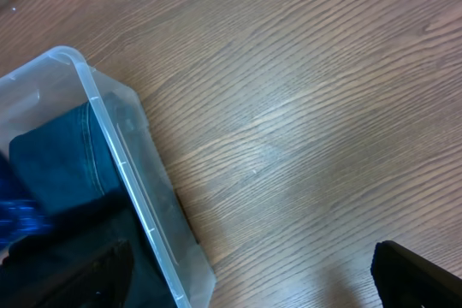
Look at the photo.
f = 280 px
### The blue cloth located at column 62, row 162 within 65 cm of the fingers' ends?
yes

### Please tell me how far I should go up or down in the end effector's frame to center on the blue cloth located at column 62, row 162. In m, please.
down by 0.098 m

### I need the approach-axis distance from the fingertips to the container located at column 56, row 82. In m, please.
approx. 0.288 m

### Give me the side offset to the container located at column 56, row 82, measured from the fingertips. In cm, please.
left by 25.7 cm

